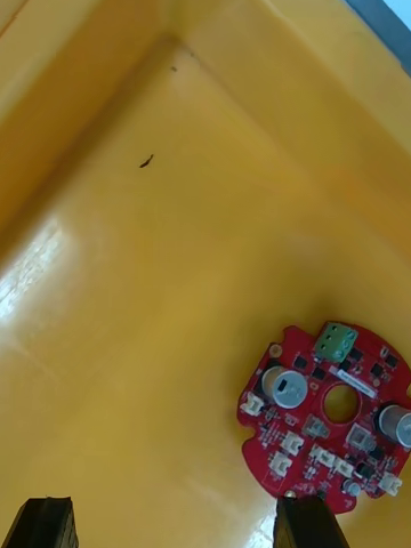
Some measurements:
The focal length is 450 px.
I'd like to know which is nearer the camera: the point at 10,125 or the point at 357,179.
The point at 10,125.
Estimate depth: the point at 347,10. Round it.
Approx. 0.14 m.
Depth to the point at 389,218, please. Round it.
Approx. 0.19 m.
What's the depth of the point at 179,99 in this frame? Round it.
Approx. 0.20 m.
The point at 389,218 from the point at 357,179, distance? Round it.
Approx. 0.02 m.
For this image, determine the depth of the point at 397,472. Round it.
Approx. 0.22 m.
